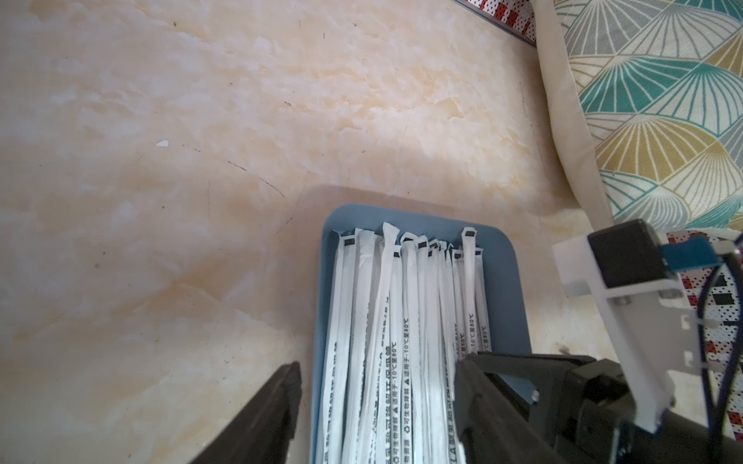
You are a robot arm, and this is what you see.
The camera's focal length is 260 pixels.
1. Is the shallow slate-blue plastic storage box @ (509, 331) rightward of where the gripper currently is? Reply YES or NO.
YES
2. Is the patterned pillow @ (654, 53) rightward of where the gripper currently is? Reply YES or NO.
YES
3. Figure out if the end effector must move up or down in its own image frame to point at the patterned pillow.
Camera frame says up.
4. How far does the hand have to reach forward to get level with the shallow slate-blue plastic storage box (centimetres)?
Looks like 11.0 centimetres.
